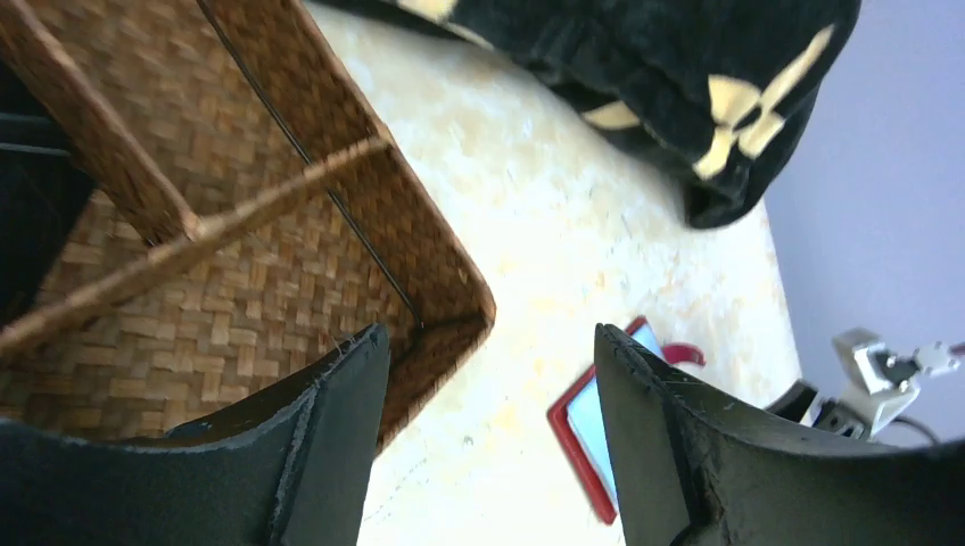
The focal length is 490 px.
In the image, going from the red card holder located at column 682, row 353 to the woven basket located at column 239, row 154, is the direction up or down?
Answer:
up
Looking at this shot, is the woven basket located at column 239, row 154 on the left side of the fingertips? (Y/N)
Answer:
Y
Moving the woven basket located at column 239, row 154 so it sits at the red card holder located at column 682, row 353: farther from the camera, or closer to the camera?
Answer:
farther
Which way does the red card holder located at column 682, row 353 need to move, left or right, to be horizontally centred in the photo?
Answer:
left
